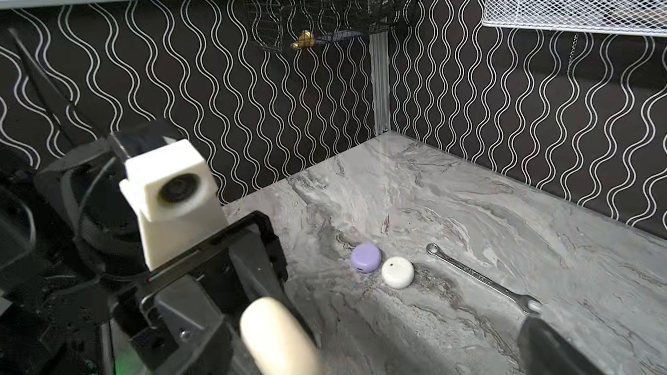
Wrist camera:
> gripper has to go right for the case at (283, 353)?
No
> fingertips to the case at (283, 353), forward component along the approach axis only, in cm?
Around 2.4 centimetres
